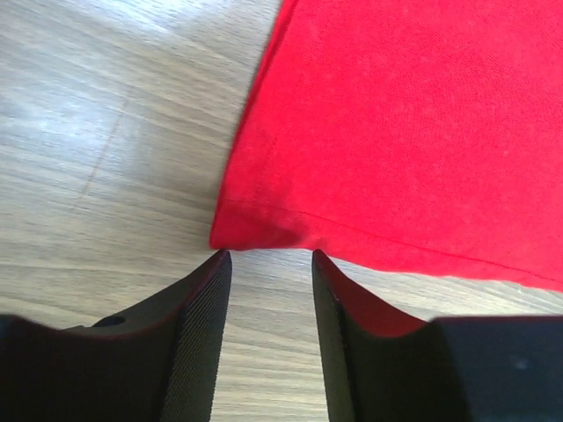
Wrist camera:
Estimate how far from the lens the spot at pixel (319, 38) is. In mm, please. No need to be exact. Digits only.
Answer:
127
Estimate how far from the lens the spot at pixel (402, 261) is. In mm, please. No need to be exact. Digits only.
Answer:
186
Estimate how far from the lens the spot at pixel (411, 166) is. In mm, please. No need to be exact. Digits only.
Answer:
161
